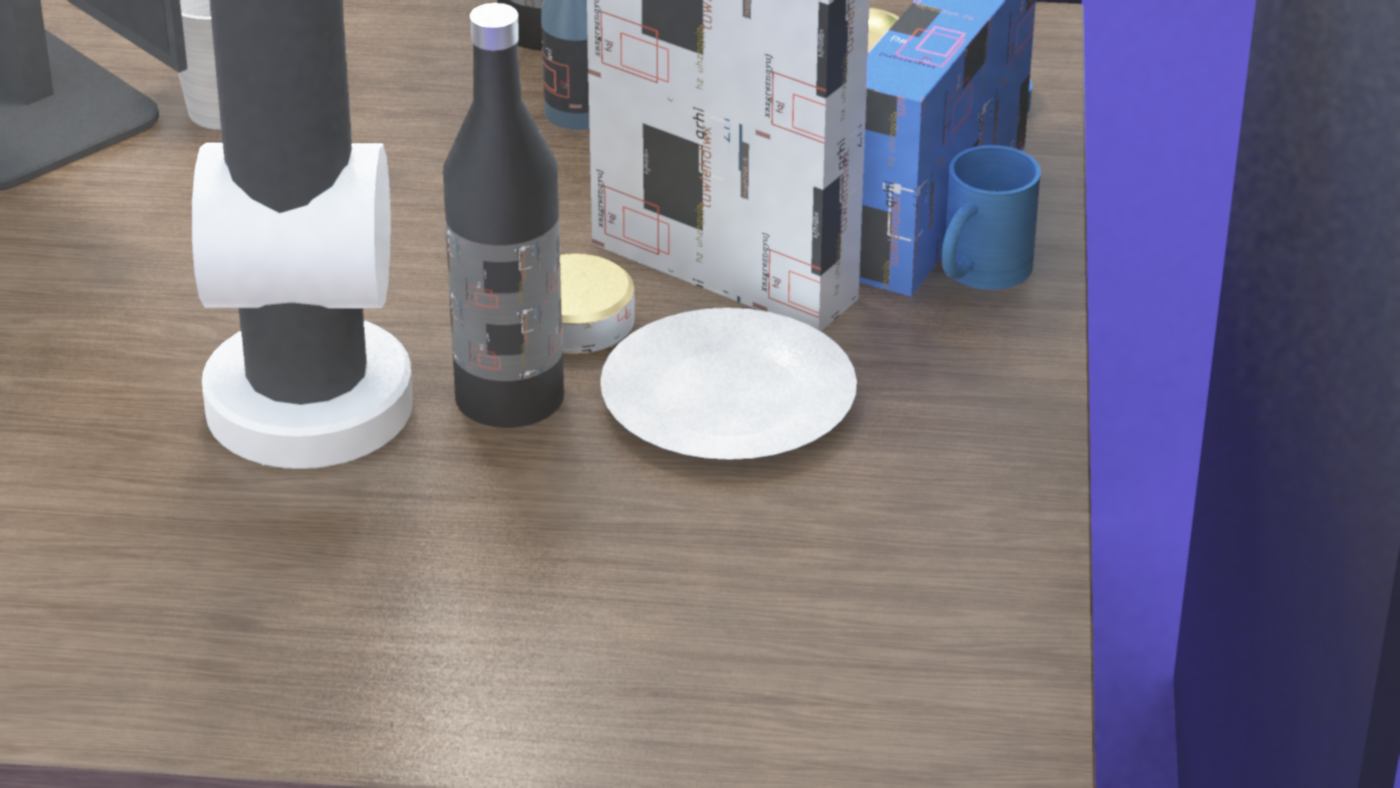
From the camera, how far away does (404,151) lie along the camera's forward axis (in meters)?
2.439

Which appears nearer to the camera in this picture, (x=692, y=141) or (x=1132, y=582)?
(x=692, y=141)

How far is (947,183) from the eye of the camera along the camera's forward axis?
2.287 meters

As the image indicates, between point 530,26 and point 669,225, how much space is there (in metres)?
0.348

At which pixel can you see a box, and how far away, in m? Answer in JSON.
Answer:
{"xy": [933, 116], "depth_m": 2.215}

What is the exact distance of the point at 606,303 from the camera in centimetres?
221.1

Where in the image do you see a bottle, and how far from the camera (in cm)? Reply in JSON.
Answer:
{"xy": [503, 243], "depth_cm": 206.1}

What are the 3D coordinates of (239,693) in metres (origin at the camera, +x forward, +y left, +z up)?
(1.932, 0.283, -0.184)

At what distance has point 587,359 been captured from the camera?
7.271 ft

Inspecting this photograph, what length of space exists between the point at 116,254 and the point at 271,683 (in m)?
0.504

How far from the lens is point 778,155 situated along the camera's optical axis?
7.144 feet

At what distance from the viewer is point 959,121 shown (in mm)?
2274

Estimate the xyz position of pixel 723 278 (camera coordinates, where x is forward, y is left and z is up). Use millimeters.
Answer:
(2270, -17, 83)

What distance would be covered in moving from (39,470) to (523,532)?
1.099 feet

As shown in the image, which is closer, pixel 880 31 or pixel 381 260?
pixel 381 260

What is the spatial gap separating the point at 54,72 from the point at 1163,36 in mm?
1934

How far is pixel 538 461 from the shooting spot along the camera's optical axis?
2.121m

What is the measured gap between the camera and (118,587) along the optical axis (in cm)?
201.3

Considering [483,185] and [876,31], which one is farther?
[876,31]
